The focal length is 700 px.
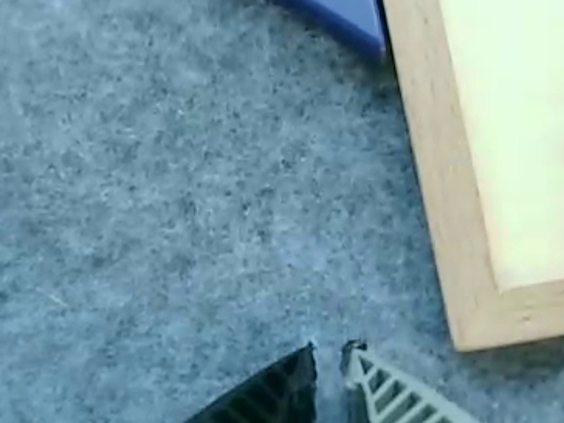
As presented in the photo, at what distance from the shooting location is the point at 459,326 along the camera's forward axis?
0.117 m

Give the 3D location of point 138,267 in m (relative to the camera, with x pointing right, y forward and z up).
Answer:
(-0.028, 0.140, -0.011)

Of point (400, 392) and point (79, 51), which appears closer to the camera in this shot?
point (400, 392)

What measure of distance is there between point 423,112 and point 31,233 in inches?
3.18

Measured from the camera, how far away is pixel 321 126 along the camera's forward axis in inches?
5.36

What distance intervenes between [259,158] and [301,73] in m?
0.018

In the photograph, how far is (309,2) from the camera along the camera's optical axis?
12.9cm

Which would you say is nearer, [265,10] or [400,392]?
[400,392]

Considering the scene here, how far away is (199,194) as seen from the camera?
140 mm

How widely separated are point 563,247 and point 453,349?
27 mm

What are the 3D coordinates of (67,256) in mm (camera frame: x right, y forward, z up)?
(-42, 143, -9)

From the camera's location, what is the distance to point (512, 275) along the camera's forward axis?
12.4cm

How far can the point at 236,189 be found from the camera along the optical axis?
0.138 metres

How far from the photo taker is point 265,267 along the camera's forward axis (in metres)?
0.135

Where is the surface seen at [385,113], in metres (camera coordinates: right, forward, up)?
(0.020, 0.134, 0.019)

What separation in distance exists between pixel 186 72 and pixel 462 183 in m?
0.059

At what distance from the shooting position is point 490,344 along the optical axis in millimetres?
115

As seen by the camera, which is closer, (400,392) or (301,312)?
(400,392)

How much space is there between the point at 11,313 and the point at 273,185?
5.8 centimetres

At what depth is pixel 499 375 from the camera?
0.123m

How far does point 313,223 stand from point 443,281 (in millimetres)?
29
